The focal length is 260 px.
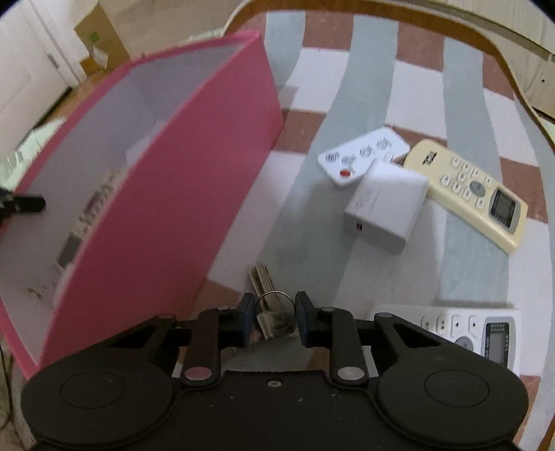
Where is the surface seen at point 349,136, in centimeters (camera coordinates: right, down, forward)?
(7.3, -10.0, 22.7)

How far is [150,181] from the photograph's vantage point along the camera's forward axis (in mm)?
118

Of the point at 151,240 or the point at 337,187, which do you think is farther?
the point at 337,187

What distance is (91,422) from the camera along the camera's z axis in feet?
0.107

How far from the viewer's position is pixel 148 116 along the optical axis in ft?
0.986

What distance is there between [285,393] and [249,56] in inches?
8.28

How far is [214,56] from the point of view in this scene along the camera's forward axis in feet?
0.641

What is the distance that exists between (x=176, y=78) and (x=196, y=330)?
275mm

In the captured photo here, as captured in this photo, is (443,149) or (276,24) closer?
(443,149)

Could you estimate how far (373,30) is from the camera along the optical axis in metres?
0.247

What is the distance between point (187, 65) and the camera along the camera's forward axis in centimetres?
21.2

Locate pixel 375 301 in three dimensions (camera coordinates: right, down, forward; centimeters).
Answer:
(6.6, 4.0, 15.4)

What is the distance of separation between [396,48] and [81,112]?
0.407m

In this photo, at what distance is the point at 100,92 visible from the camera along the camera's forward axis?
0.712 feet

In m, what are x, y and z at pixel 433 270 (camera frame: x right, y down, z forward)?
(0.111, 0.021, 0.153)

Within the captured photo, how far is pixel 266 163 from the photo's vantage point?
0.766 feet

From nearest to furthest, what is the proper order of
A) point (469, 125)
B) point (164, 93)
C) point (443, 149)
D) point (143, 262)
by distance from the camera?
point (143, 262)
point (443, 149)
point (469, 125)
point (164, 93)

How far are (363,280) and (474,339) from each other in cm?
9.2

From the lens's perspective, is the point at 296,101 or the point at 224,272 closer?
the point at 224,272

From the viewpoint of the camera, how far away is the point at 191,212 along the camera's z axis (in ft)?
0.515

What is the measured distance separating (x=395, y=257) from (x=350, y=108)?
0.177 m

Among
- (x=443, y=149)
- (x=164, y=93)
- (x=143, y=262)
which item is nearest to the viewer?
(x=143, y=262)

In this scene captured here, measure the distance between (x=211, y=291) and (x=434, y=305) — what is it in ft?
0.520
